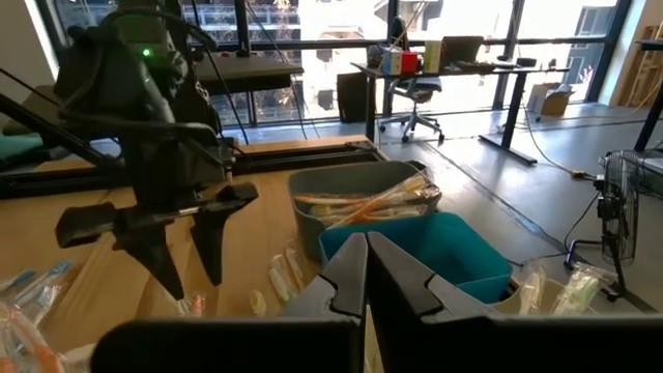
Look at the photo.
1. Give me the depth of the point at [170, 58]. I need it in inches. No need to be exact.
It's about 14 in away.
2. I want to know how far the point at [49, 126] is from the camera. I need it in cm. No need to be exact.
57 cm, roughly.
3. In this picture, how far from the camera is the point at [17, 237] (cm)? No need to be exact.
Close to 49 cm.
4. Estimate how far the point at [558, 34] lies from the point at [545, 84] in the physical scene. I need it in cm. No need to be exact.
About 69 cm.
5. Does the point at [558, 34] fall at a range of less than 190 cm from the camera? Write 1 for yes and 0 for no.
0
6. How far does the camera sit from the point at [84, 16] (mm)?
It's roughly 2925 mm from the lens.
